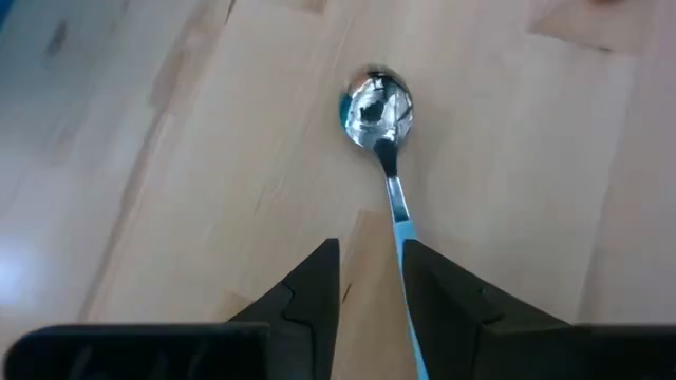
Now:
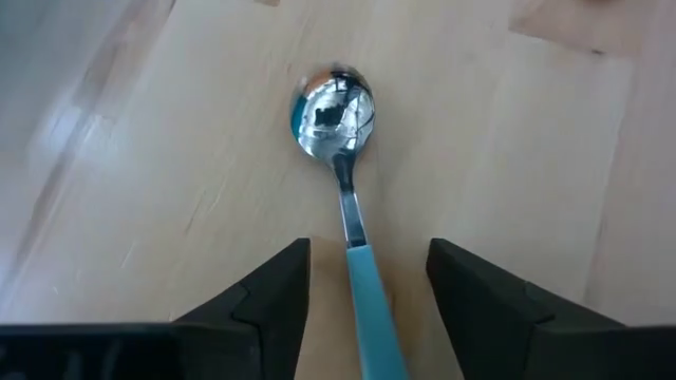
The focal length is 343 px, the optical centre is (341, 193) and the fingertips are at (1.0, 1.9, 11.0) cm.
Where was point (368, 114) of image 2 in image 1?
[403, 107]
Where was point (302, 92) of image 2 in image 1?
[347, 91]
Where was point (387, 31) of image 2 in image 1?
[419, 34]
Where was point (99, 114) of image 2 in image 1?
[172, 112]
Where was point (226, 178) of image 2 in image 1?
[286, 168]
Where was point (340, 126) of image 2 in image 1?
[381, 120]
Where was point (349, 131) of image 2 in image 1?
[389, 124]
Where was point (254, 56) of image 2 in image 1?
[303, 59]
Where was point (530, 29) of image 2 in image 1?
[547, 29]
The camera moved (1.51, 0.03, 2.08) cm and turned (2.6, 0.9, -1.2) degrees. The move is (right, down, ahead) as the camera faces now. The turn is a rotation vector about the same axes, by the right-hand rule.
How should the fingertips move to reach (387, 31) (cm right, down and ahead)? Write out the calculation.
In image 1: (419, 34)
Lens distortion: small
Without the rotation = (419, 34) rotated by (-2.6, -0.9, 1.2) degrees = (415, 55)
Parallax in x = 415 - 387 = 28 px
Pixels from centre = 415 - 341 = 74 px
Depth = (focal length · move right - pixels from centre · move ahead) / parallax = (343 · 1.51 - 74 · 2.08) / 28 = (517.93 - 153.92) / 28 = 364.01 / 28 = 13.0 cm
Right of the camera = (x - centre x) · depth / focal length = (387 - 341) · 13.0 / 343 = 1.7 cm
Down from the camera = (y - centre y) · depth / focal length = (31 - 193) · 13.0 / 343 = -6.1 cm
From the fingertips = (right, down, depth) - fingertips = (1.7, -6.1, 13.0) - (1.0, 1.9, 11.0) = (0.7, -8.0, 2.0) cm
Between the fingers? no
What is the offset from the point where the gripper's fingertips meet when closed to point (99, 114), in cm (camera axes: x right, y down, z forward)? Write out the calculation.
In image 1: (172, 112)
Lens distortion: small
Without the rotation = (172, 112) rotated by (-2.6, -0.9, 1.2) degrees = (169, 124)
Parallax in x = 169 - 99 = 70 px
Pixels from centre = 169 - 341 = -172 px
Depth = (focal length · move right - pixels from centre · move ahead) / parallax = (343 · 1.51 - (-172) · 2.08) / 70 = (517.93 - (-357.76)) / 70 = 875.69 / 70 = 12.5 cm
Right of the camera = (x - centre x) · depth / focal length = (99 - 341) · 12.5 / 343 = -8.8 cm
Down from the camera = (y - centre y) · depth / focal length = (114 - 193) · 12.5 / 343 = -2.9 cm
From the fingertips = (right, down, depth) - fingertips = (-8.8, -2.9, 12.5) - (1.0, 1.9, 11.0) = (-9.8, -4.8, 1.5) cm
Between the fingers? no
